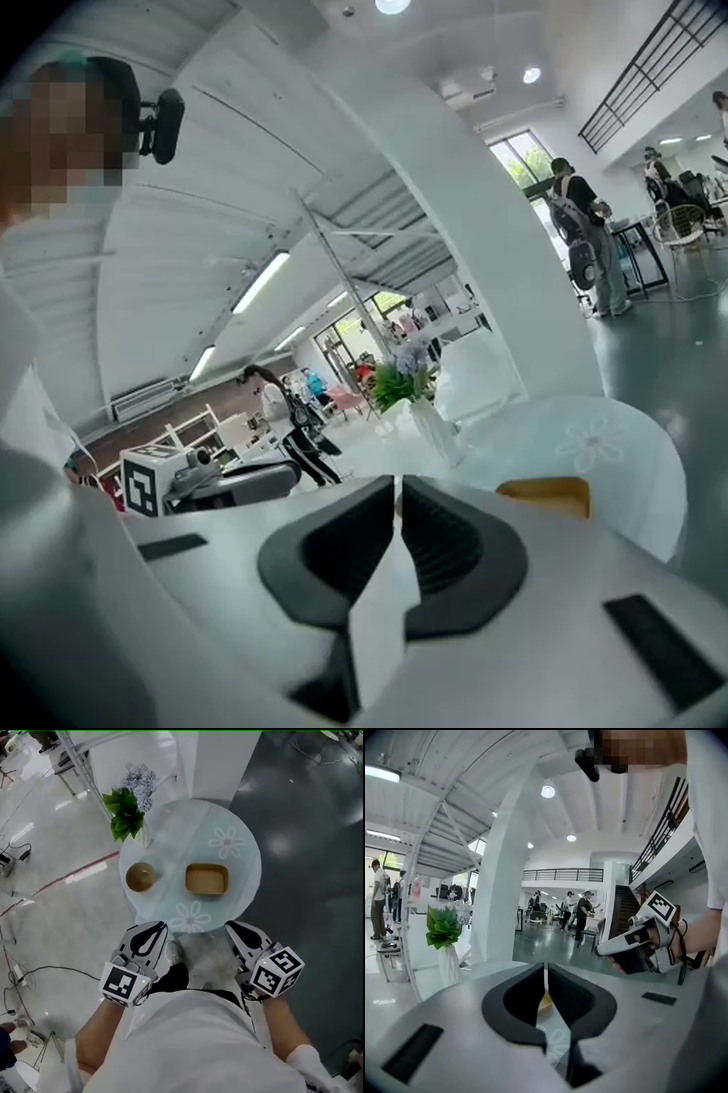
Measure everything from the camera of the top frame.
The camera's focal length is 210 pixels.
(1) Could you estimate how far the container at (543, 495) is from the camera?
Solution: Somewhere near 0.26 meters.
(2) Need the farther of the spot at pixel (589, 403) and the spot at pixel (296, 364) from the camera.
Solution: It's the spot at pixel (296, 364).
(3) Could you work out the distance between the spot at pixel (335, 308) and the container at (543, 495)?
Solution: About 4.66 meters, straight-line.
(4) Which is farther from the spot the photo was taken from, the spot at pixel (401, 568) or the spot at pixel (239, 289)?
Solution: That would be the spot at pixel (239, 289).
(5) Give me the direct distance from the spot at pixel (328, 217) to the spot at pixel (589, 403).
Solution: Estimated: 1.39 meters.
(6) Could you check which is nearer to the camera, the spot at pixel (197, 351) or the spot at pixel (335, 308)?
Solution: That would be the spot at pixel (197, 351).
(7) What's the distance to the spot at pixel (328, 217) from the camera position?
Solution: That's 1.07 meters.
